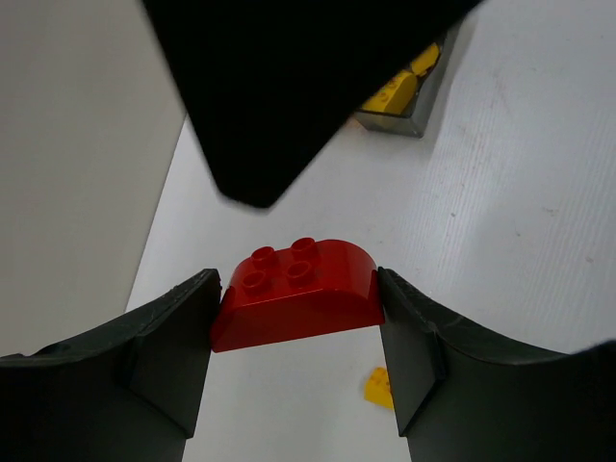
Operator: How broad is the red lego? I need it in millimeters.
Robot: 34 mm
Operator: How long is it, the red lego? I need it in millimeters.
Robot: 55 mm
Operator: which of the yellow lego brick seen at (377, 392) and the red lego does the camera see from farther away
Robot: the yellow lego brick
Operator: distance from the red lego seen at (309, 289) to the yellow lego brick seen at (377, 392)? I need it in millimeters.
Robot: 288 mm
